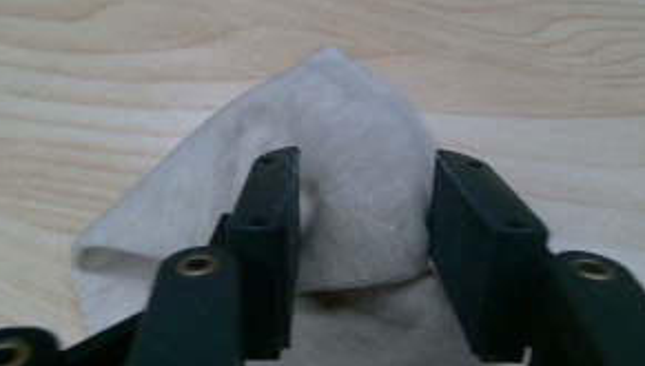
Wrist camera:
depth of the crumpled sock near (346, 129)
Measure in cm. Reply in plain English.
About 10.7 cm.
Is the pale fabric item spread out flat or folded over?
It is folded over on itself.
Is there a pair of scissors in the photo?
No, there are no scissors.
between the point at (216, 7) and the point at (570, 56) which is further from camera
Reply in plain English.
That would be the point at (216, 7).
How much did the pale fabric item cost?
Can't tell from the photo.
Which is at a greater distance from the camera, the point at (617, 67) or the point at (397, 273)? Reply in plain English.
The point at (617, 67).
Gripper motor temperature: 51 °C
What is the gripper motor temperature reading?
51 °C
